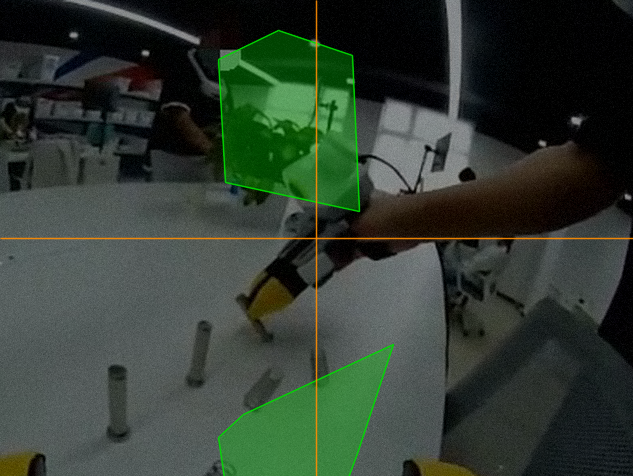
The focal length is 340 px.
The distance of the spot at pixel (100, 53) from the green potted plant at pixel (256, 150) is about one hundred eighty-nine inches.
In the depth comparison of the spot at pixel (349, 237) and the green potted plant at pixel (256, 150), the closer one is the spot at pixel (349, 237).
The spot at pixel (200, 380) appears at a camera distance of ten inches.
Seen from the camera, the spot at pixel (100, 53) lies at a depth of one hundred forty-eight inches.
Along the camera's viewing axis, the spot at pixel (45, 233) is nineteen inches out.
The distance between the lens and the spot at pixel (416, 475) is three inches.
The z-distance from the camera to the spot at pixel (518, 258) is one hundred eighty-five inches.
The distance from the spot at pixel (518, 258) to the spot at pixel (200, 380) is two hundred nineteen inches.
